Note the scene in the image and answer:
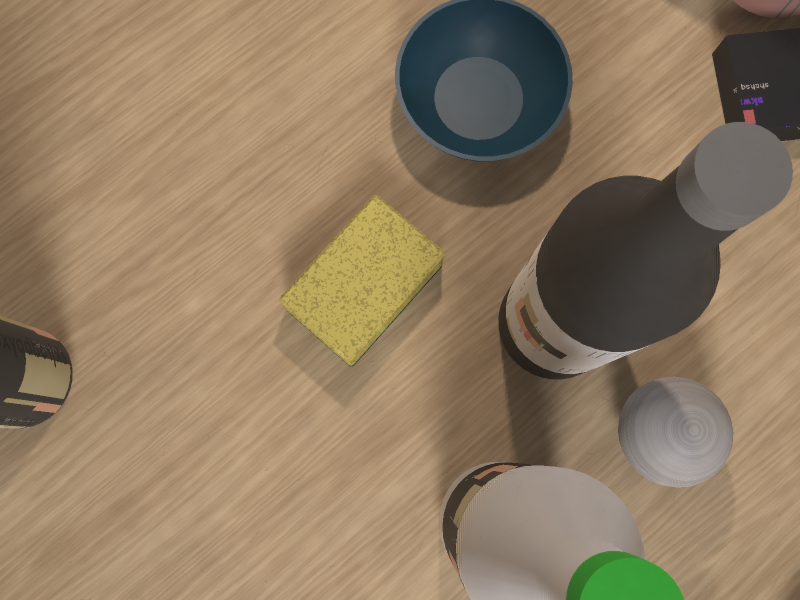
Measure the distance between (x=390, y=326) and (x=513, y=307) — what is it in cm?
10.2

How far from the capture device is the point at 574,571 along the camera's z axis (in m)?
0.246

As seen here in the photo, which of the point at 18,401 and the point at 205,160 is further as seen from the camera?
the point at 205,160

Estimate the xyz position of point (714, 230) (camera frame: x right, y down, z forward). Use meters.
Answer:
(0.103, -0.023, 0.265)

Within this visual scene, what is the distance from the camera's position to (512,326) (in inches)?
19.20

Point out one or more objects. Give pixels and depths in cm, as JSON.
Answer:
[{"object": "bottle", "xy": [639, 254], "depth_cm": 31.1}, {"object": "sponge", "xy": [363, 280], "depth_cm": 51.3}]

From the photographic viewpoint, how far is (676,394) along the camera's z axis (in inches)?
18.78

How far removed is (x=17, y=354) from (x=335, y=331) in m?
0.182

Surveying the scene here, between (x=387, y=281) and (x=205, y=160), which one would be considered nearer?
(x=387, y=281)

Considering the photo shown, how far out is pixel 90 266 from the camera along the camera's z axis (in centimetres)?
55.0

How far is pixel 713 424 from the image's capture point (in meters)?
0.468

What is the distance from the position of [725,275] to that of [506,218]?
15.3cm

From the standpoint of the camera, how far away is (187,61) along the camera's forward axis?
57.8 centimetres

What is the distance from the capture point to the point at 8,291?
1.793 feet

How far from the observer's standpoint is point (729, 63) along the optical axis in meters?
0.554

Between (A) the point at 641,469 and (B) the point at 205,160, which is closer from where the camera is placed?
(A) the point at 641,469

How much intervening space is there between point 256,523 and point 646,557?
0.817ft

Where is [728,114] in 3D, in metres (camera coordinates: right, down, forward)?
(0.227, -0.128, 0.563)
